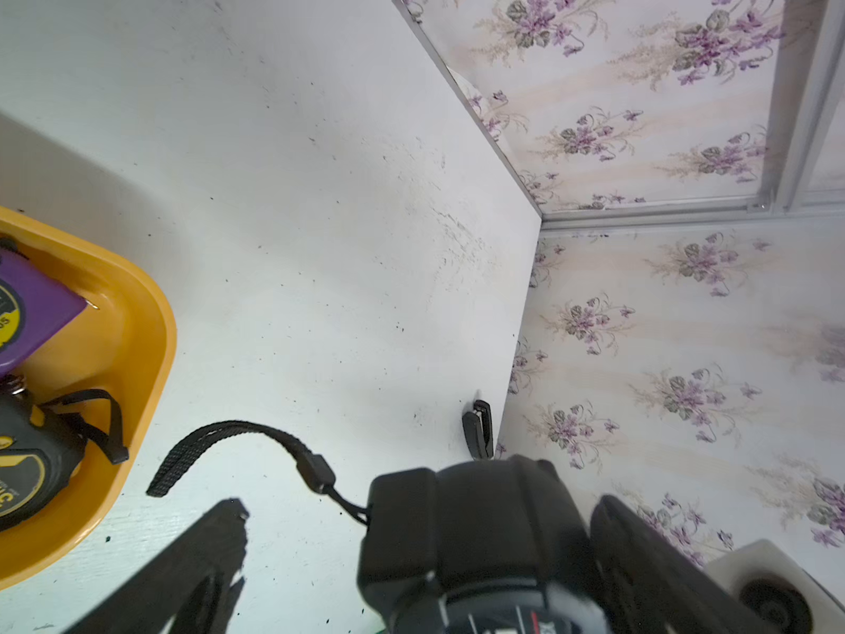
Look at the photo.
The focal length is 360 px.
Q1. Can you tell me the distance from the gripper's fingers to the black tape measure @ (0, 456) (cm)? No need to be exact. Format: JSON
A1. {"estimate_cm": 23}

